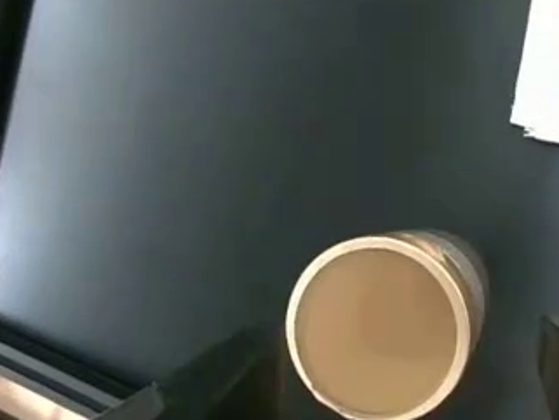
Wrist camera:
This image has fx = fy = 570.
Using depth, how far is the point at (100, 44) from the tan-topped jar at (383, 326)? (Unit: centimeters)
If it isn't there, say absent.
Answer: 25.9 centimeters
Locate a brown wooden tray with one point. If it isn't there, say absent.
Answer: absent
